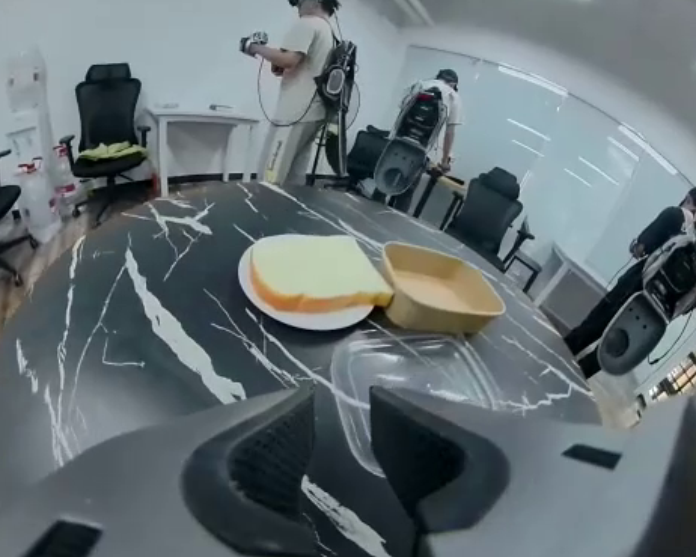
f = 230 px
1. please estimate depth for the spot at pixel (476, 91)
Approximately 212.1 cm.
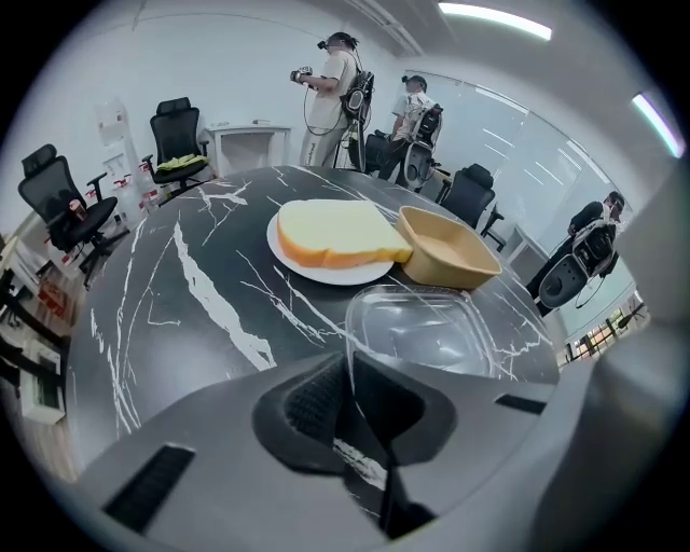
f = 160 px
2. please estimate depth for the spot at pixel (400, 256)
Approximately 17.2 cm.
